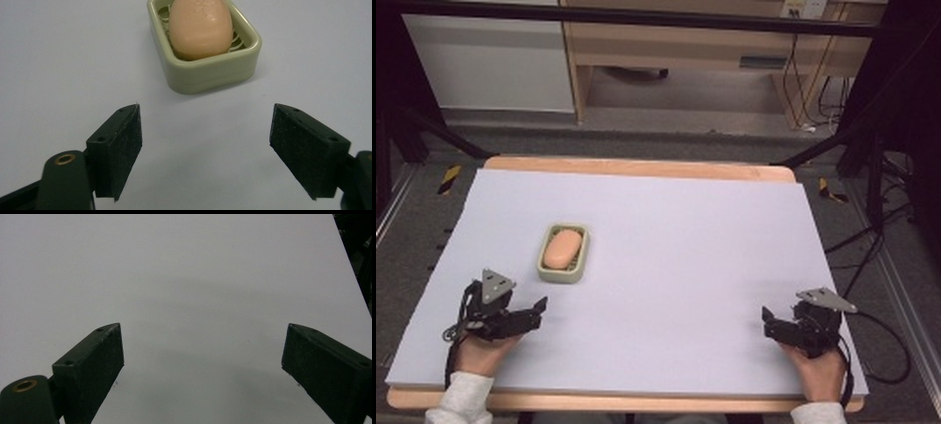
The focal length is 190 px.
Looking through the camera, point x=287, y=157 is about 0.09m away.
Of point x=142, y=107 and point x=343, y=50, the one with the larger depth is point x=343, y=50.
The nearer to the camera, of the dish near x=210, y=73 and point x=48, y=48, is the dish near x=210, y=73.
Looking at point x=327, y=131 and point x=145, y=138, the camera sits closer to point x=327, y=131.
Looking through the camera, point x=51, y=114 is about 0.17m away.
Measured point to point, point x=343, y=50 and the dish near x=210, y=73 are 0.15m apart.
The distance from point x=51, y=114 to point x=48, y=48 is 0.10m.
